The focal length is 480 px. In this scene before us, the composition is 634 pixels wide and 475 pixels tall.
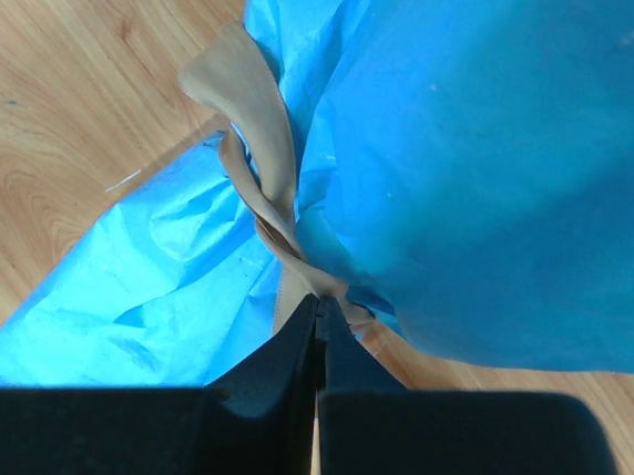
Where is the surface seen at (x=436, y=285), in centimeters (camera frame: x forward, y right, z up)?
(12.7, 3.2, -1.3)

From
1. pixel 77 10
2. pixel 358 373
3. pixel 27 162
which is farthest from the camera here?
pixel 27 162

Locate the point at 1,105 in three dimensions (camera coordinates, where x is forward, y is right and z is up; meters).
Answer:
(0.229, -0.147, 0.062)

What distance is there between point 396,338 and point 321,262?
89mm

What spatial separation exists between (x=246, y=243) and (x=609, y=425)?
18.6cm

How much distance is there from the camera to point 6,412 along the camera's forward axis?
0.034m

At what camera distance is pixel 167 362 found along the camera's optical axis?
21.7 cm

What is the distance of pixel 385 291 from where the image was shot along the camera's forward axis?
0.455 ft

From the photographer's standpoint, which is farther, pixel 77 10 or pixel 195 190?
pixel 77 10

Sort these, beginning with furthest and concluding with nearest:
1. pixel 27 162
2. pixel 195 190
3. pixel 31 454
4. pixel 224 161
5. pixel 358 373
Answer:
1. pixel 27 162
2. pixel 195 190
3. pixel 224 161
4. pixel 358 373
5. pixel 31 454

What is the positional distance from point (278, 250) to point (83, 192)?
13.6cm

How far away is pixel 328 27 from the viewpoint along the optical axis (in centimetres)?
13.0

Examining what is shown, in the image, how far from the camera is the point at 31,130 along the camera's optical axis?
0.230 metres

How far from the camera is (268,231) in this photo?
0.148 metres

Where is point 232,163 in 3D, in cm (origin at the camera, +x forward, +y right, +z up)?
(14.1, -2.4, 2.2)

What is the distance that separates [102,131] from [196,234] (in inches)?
3.33

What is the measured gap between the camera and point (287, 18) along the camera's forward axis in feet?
0.432

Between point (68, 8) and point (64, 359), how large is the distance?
16.1 centimetres

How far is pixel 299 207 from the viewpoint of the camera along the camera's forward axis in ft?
0.481

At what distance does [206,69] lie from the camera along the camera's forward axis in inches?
5.24

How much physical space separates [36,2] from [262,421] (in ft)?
0.782

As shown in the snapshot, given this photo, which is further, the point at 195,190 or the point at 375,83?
the point at 195,190
